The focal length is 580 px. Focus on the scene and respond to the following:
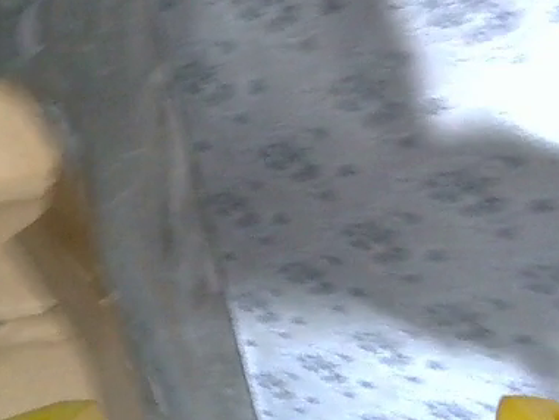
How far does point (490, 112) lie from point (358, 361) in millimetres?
289

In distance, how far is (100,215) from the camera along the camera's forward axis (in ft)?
1.377

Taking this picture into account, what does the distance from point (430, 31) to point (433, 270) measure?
0.180 m

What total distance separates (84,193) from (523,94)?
290mm

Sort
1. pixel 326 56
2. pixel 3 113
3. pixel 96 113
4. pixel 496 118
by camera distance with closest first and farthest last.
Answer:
pixel 3 113, pixel 496 118, pixel 326 56, pixel 96 113

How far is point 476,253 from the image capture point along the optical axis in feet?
1.296

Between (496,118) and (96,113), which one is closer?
(496,118)

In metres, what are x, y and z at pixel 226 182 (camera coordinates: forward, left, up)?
(0.484, 0.044, 0.023)

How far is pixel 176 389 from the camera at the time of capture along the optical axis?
0.544 metres

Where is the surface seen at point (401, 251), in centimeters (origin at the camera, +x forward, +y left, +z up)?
(43.0, -9.1, -3.1)

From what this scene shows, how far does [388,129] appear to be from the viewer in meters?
0.374

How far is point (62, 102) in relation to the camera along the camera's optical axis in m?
0.372

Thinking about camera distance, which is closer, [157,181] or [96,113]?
[96,113]

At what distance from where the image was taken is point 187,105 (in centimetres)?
45.5

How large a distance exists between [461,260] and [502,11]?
0.582ft

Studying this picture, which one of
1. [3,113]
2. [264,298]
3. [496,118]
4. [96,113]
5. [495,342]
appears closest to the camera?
[3,113]

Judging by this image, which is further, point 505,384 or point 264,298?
point 264,298

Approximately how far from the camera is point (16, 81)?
34.1cm

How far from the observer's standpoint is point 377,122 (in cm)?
37.4

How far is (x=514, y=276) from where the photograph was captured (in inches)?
15.38

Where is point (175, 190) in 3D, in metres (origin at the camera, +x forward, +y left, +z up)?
(0.486, 0.088, 0.017)

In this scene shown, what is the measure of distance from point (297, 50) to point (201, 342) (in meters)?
0.315

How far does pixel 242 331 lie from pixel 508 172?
34.9cm
